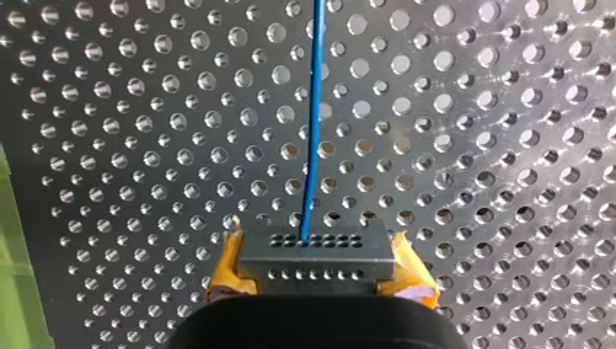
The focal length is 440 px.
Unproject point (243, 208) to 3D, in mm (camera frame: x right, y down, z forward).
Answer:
(-38, 13, 252)

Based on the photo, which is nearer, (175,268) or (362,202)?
(362,202)

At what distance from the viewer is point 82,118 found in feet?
0.811

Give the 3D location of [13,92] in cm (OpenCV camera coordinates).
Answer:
(-16.8, -5.3, 24.8)

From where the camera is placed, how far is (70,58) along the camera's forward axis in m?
0.237

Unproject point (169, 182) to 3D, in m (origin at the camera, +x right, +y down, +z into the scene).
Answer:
(-0.081, -0.002, 0.252)

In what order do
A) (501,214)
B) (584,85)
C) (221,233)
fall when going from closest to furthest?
1. (584,85)
2. (501,214)
3. (221,233)

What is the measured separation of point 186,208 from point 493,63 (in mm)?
181

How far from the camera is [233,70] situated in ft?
0.742

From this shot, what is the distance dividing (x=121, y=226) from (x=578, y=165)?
25.5 centimetres

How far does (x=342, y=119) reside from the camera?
22.6 centimetres

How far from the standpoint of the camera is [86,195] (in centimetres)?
26.3

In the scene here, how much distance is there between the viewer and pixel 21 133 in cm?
25.6

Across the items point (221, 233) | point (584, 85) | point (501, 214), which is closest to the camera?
point (584, 85)

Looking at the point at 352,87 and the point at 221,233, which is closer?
the point at 352,87

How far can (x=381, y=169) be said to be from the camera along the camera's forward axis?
233mm

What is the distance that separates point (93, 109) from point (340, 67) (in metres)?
0.141

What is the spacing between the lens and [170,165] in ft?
0.816

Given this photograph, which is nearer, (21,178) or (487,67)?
(487,67)

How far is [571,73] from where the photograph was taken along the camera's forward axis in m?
0.204

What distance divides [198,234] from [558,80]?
20.7 centimetres

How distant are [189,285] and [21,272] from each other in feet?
0.384

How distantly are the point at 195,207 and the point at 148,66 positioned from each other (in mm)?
81
